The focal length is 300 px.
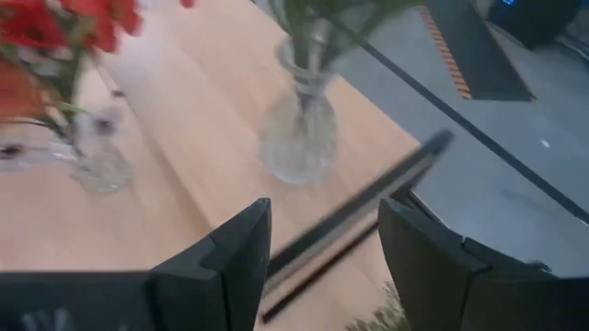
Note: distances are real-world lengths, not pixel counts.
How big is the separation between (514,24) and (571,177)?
131.5 centimetres

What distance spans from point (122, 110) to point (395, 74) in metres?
1.907

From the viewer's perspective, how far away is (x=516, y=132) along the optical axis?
5.987 feet

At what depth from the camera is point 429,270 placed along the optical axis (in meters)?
0.073

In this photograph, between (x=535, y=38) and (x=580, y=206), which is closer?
(x=580, y=206)

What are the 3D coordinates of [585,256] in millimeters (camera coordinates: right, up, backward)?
(1444, -457, -1453)

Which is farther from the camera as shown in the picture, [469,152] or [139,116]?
[469,152]

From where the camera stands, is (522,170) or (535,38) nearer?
(522,170)

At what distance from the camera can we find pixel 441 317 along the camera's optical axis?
0.225ft

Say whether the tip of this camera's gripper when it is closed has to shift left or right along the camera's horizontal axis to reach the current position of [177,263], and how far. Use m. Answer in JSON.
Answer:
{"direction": "left", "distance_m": 0.034}

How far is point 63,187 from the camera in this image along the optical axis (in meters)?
0.377

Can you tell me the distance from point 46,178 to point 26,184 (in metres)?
0.022

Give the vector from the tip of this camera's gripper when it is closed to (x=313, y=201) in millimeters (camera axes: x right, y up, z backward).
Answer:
(5, -10, -122)

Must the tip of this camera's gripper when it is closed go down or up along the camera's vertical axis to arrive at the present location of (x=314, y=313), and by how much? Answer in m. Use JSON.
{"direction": "down", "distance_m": 0.144}

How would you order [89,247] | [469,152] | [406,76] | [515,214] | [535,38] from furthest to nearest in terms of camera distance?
[535,38]
[406,76]
[469,152]
[515,214]
[89,247]

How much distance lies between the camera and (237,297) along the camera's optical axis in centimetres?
7.3

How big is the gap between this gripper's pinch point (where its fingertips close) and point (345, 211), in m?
0.098

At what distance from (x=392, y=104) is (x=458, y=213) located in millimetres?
759

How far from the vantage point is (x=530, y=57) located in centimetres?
224.2

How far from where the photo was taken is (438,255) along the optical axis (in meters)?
0.069

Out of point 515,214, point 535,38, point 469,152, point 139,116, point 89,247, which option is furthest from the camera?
point 535,38

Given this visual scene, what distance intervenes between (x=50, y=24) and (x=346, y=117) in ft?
0.758

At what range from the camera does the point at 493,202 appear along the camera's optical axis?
1.561 m

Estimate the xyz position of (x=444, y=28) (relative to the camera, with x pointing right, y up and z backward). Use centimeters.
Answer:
(118.9, 106.3, -230.5)

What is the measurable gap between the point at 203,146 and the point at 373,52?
2112 mm

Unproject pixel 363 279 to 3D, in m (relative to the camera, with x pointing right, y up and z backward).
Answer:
(0.082, -0.135, -0.349)

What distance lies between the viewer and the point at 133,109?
0.890 ft
